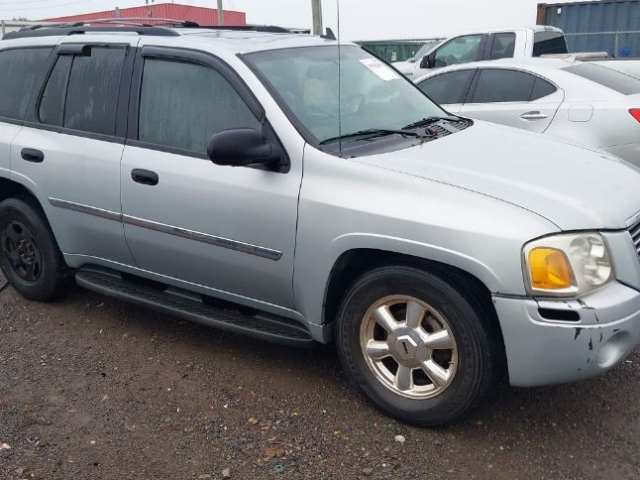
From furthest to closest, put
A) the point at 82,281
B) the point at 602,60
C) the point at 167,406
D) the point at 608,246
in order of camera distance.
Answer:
1. the point at 602,60
2. the point at 82,281
3. the point at 167,406
4. the point at 608,246

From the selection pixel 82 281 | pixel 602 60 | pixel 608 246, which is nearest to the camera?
pixel 608 246

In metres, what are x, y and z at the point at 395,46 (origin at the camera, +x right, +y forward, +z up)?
(2.32, 20.41, 5.95)

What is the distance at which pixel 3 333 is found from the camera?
173 inches

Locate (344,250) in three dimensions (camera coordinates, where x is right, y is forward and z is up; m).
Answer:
(0.11, 3.09, -0.05)

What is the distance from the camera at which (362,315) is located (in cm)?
317

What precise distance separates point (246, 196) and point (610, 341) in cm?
178

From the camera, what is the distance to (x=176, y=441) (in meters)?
3.16

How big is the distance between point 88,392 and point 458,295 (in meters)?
2.11

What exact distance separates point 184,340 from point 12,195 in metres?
1.72

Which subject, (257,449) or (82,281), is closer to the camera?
(257,449)

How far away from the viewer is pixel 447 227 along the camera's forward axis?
9.21 feet

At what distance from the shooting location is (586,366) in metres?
2.77

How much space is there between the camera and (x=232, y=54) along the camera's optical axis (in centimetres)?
356

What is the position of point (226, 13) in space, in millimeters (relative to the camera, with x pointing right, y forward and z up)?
(-5894, 41485, 14246)

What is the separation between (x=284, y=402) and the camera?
11.4ft

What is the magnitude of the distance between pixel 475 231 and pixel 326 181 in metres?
0.76

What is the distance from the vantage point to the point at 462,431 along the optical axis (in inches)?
125

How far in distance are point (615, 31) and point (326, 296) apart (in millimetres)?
15214

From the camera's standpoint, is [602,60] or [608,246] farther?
[602,60]

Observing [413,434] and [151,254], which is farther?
[151,254]

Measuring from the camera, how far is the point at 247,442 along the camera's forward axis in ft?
10.3

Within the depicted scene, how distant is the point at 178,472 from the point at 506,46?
363 inches
